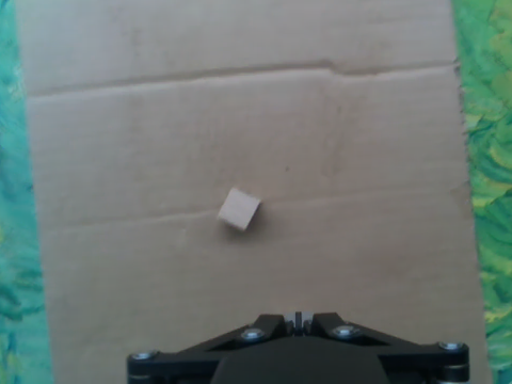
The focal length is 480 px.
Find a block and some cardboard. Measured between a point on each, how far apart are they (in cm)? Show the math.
Block: at (238, 209), depth ≈ 30.1 cm
Cardboard: at (281, 99), depth ≈ 31.8 cm
Offset in the image plane ≈ 7.6 cm
Depth offset = 31.8 − 30.1 = 1.7 cm
Total distance = √(offset in the image plane² + depth offset²) = √(7.6² + 1.7²) = 7.8 cm
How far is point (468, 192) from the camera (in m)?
0.33
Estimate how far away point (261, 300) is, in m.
0.32
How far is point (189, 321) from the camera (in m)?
0.32
